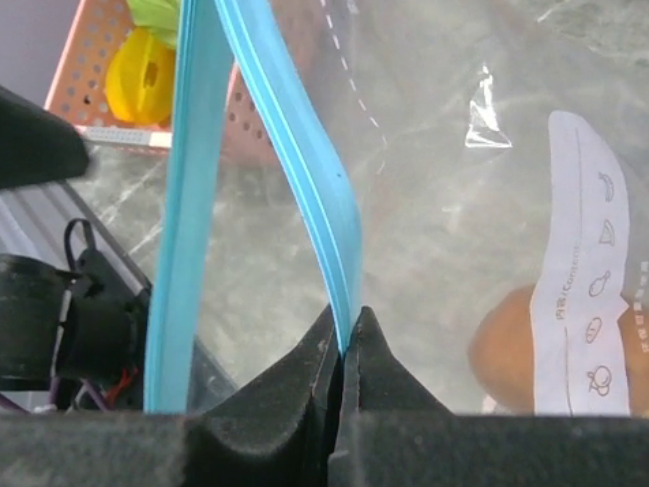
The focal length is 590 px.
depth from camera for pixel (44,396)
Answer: 51.4cm.
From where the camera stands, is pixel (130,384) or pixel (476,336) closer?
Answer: Pixel (476,336).
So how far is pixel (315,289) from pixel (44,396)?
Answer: 26.4cm.
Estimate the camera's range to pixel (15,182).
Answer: 18.2cm.
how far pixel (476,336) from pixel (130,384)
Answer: 28.8cm.
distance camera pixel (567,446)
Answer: 3.1cm.
